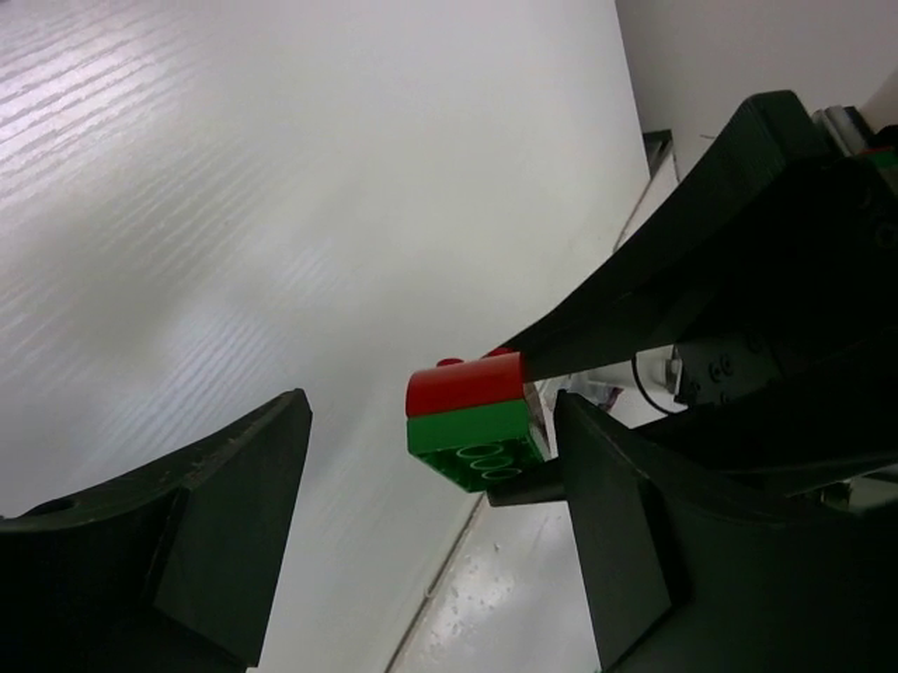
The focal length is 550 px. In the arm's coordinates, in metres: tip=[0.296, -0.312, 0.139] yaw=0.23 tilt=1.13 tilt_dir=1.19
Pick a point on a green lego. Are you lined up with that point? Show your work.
Green lego: at (484, 445)
Spot straight below the gripper: (429, 405)
Error right in the picture ≈ 0.000 m
Error up in the picture ≈ -0.008 m
Picture right, in the arm's axes = (cos(yaw), sin(yaw)) = (cos(0.23), sin(0.23)) = (0.974, 0.228)
Picture up, in the arm's axes = (-sin(yaw), cos(yaw)) = (-0.228, 0.974)
Move = error right × picture right + error up × picture up = 0.000 × (0.974, 0.228) + (-0.008) × (-0.228, 0.974) = (0.002, -0.008) m
New position = tip + move = (0.296, -0.312) + (0.002, -0.008) = (0.298, -0.320) m
Length of the move = √(0.002² + (-0.008)²) = 0.008 m
Lined up (within 0.02 m)? 0.008 < 0.02, so yes
